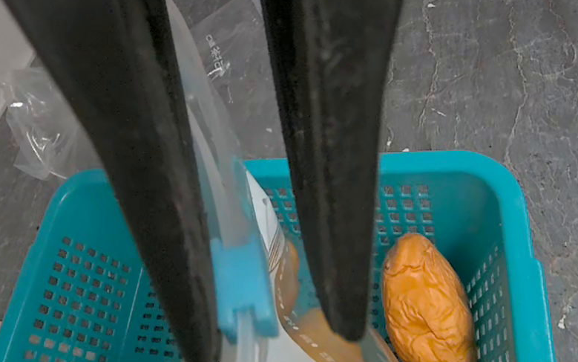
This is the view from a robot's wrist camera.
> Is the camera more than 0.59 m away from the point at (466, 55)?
no
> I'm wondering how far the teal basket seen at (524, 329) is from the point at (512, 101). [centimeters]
around 22.7 cm
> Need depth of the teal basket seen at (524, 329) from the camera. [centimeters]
around 26.4 cm
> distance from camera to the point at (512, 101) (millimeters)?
around 436 mm
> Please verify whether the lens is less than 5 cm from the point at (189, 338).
no
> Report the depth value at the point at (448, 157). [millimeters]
around 312 mm
